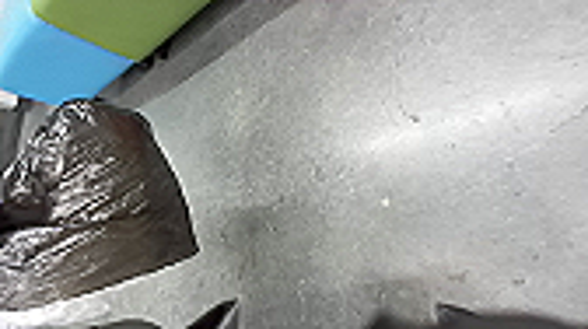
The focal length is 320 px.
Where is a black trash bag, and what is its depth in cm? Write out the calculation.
Position in the image: (96, 225)
Endpoints: (51, 115), (103, 286)
Size in pixels = √((103 − 51)² + (286 − 115)²) = 179 px
Physical size ≈ 26.0 cm
Depth = focal length × physical size / size in pixels = 320 × 26.0 / 179 = 46.5 cm
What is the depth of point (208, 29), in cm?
115.2
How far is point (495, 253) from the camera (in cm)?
50.4
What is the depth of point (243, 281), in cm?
82.1
